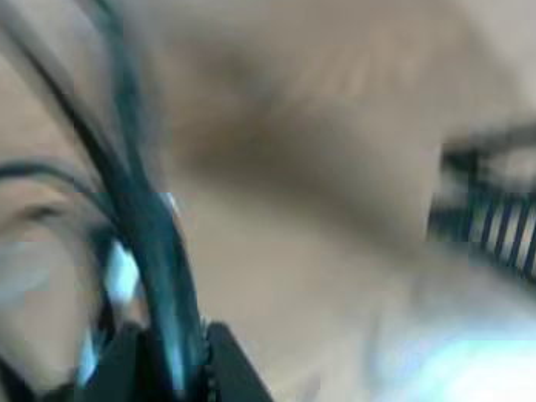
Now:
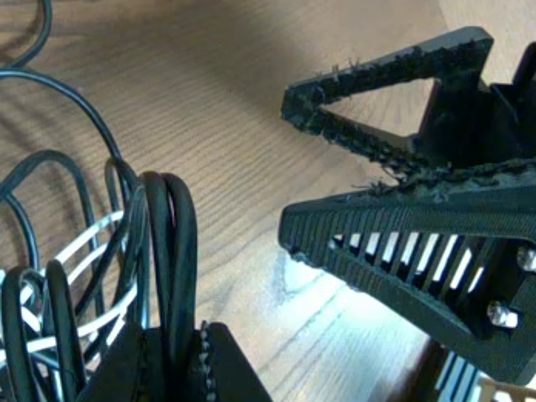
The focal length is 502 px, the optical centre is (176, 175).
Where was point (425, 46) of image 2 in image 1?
moved
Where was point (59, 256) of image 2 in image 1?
hidden
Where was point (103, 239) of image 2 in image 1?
hidden
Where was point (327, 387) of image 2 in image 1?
out of view
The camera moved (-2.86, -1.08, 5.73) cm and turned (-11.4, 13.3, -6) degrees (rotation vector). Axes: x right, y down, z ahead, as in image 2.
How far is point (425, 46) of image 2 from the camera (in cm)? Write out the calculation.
In image 1: it moved, so can't triangulate
Depth ≈ 19.8 cm
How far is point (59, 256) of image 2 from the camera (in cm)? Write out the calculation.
In image 1: hidden, so can't triangulate
Depth ≈ 24.5 cm
